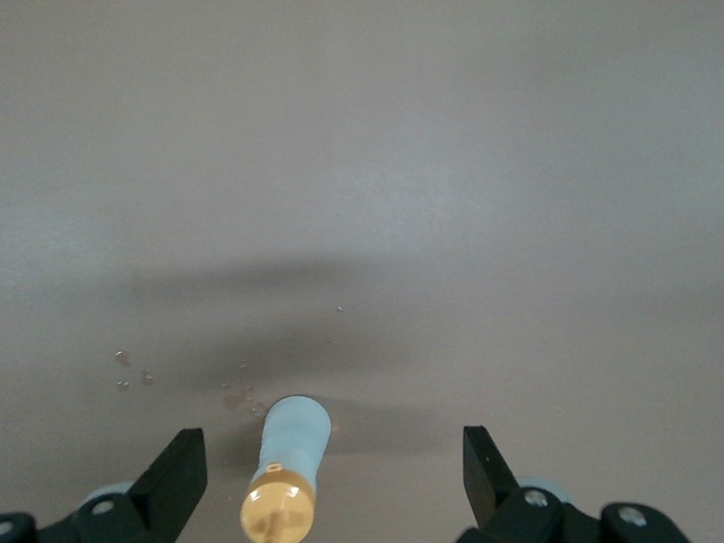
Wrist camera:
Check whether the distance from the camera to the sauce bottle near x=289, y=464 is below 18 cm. no
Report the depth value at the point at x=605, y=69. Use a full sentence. The distance from the camera to the point at x=605, y=69 is 46.7 cm.
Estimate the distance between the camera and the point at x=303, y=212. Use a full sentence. The estimated depth of the point at x=303, y=212 from the camera is 46.2 cm.
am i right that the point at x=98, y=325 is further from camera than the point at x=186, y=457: yes
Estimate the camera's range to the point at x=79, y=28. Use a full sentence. Relative to the camera, the point at x=79, y=28 sits at a depth of 43.6 cm.
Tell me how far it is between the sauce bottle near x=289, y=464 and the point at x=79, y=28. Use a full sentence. Between the sauce bottle near x=289, y=464 and the point at x=79, y=28, the distance is 46.7 cm.
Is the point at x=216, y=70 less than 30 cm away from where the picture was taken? no
